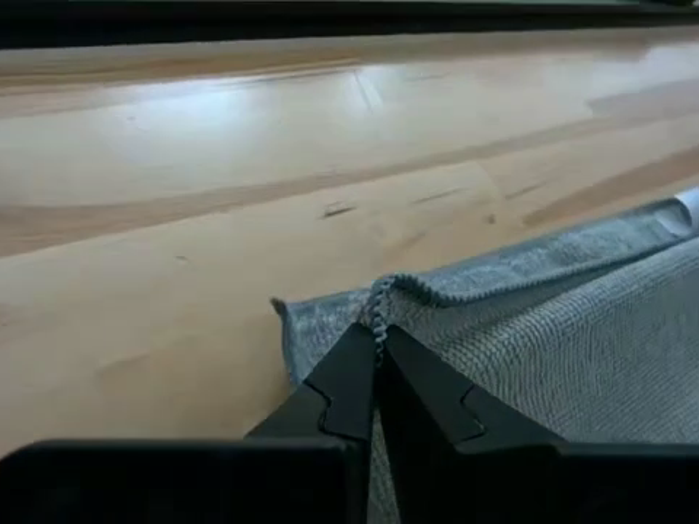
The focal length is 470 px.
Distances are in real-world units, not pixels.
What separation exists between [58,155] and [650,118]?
1.120 ft

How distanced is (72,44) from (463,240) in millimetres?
182

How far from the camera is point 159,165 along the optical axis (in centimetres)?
17.4

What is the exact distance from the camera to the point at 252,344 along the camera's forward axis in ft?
0.49

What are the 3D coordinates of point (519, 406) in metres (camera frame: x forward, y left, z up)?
(0.161, -0.058, -0.049)

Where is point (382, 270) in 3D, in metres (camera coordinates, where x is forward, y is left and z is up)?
(0.180, -0.012, -0.003)

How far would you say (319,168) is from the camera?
0.20m

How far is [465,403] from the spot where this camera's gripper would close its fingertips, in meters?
0.04

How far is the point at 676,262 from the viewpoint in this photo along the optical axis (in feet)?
0.72

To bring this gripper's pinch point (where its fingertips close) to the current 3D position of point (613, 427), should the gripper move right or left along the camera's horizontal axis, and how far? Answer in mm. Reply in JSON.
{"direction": "right", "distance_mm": 92}

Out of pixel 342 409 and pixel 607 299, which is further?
pixel 607 299

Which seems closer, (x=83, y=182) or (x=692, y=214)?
(x=83, y=182)

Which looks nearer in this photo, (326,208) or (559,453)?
(559,453)

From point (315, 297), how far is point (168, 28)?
0.14 meters

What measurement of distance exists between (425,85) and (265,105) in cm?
9.4

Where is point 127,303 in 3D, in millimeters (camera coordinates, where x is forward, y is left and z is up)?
(143, 69, -13)

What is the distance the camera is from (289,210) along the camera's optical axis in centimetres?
18.1

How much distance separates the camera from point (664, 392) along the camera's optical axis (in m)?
0.19

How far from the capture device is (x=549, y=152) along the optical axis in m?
0.26

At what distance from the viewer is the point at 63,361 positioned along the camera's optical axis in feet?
0.42

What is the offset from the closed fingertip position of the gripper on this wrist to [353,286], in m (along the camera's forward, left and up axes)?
(0.063, 0.006, 0.011)

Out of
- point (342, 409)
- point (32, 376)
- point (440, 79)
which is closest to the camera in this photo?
point (342, 409)

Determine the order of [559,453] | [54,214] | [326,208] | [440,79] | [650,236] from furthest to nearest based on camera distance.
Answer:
[440,79]
[650,236]
[326,208]
[54,214]
[559,453]

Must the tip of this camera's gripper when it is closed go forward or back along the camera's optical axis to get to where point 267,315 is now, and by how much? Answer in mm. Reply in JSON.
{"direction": "forward", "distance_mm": 46}

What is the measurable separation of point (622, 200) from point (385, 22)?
0.536 feet

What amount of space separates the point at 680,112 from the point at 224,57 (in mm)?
311

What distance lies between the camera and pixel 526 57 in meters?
0.31
